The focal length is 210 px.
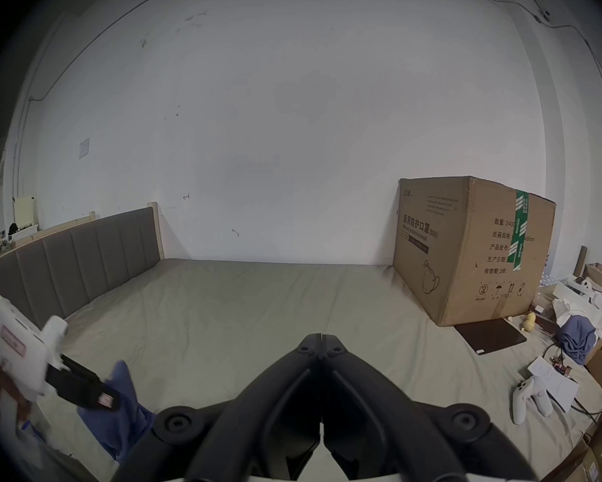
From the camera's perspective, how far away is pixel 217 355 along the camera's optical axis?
47.8 centimetres

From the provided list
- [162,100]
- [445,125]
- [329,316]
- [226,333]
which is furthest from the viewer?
[162,100]

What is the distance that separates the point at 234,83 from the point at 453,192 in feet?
4.093

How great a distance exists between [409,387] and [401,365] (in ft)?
0.249

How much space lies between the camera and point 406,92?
88.1cm

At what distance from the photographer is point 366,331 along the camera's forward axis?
0.578 m

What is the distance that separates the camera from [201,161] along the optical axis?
1.105 meters

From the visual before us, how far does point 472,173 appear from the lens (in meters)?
0.944

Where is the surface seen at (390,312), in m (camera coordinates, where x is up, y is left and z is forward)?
(-0.254, -0.318, 0.670)

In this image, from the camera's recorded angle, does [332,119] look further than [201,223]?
No

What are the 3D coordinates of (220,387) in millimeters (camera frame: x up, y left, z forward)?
(-328, 192, 377)

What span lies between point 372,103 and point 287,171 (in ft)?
1.986

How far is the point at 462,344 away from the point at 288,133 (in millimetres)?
1198

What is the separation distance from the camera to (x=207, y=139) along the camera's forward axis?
1071 mm

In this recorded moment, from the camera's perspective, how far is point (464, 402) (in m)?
0.269

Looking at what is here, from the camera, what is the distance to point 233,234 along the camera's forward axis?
1198 mm

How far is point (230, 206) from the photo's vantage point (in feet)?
3.801

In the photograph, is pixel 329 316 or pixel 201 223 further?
pixel 201 223

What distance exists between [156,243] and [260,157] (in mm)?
890

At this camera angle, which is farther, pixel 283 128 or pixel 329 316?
pixel 283 128

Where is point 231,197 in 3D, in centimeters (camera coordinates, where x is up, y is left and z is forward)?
(25.2, 39.8, 114.5)

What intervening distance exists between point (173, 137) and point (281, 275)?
1.104 metres

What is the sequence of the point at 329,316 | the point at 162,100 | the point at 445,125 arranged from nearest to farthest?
the point at 329,316 → the point at 445,125 → the point at 162,100
